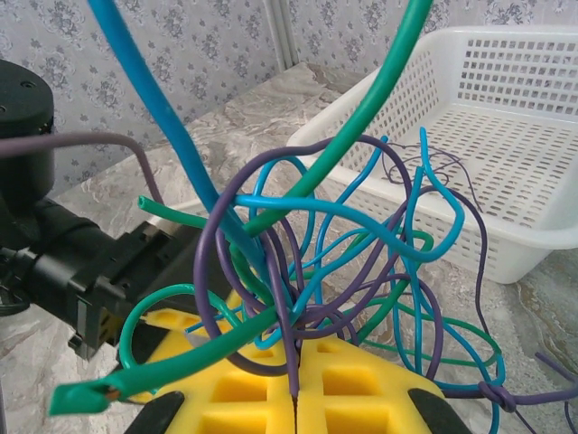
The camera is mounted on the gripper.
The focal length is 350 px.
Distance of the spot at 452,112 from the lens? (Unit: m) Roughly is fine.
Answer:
It's 0.51 metres away.
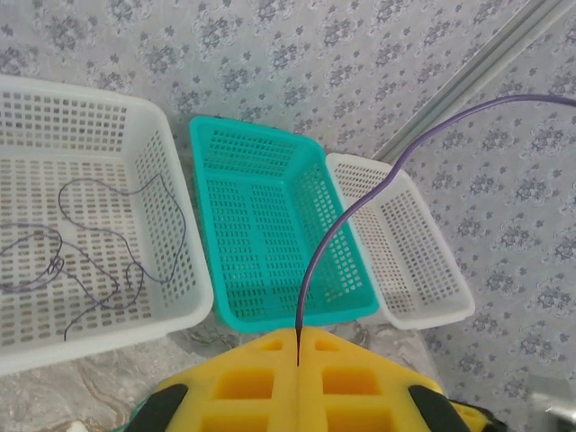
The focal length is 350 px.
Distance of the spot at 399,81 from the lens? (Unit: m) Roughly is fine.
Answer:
It's 0.67 metres away.
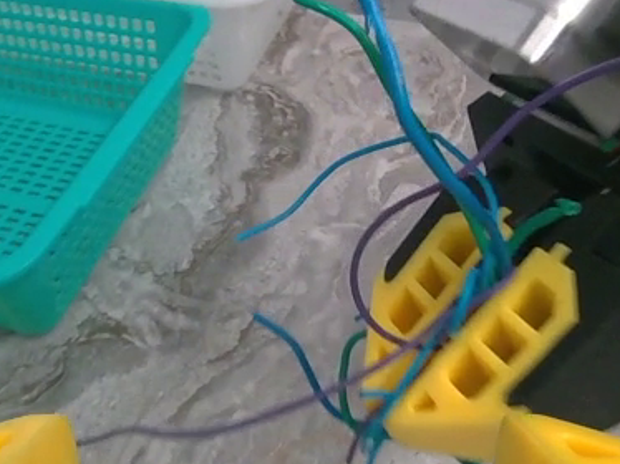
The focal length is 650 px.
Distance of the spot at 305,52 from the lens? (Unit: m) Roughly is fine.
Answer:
It's 0.58 metres away.
